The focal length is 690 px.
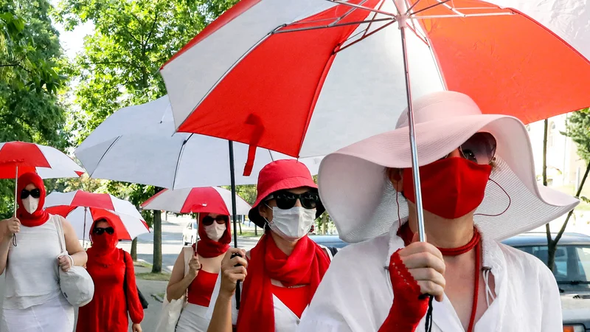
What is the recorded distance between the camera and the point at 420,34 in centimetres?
333

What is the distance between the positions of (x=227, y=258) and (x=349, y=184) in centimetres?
130

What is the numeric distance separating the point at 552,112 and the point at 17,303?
501 centimetres

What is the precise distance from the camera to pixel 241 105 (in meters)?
3.10

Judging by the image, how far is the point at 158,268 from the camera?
21047 mm

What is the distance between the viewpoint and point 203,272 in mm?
5812

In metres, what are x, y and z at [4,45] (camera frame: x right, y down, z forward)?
(-3.48, -1.44, 8.24)

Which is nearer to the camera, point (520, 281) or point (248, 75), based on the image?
point (520, 281)

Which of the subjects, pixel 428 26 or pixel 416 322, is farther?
pixel 428 26

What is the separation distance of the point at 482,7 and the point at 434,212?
1110mm

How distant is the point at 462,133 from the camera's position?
2018 millimetres

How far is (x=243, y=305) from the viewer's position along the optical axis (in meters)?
3.65

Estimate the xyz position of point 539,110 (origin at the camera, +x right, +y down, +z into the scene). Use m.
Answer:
(1.10, -0.25, 3.10)

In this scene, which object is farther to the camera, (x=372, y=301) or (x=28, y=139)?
(x=28, y=139)

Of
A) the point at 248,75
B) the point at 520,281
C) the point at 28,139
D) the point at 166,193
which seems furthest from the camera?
the point at 28,139

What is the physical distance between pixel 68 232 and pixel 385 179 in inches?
193

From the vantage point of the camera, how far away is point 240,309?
12.0ft

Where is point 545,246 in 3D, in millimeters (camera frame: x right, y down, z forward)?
(2904, 937, 8000)

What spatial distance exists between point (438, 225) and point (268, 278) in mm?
1771

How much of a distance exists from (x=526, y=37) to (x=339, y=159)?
121cm

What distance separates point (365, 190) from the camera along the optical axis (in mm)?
2430

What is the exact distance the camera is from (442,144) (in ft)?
6.72

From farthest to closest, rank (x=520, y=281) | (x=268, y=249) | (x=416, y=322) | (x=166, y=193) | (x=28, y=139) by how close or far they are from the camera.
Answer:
(x=28, y=139) > (x=166, y=193) > (x=268, y=249) > (x=520, y=281) > (x=416, y=322)
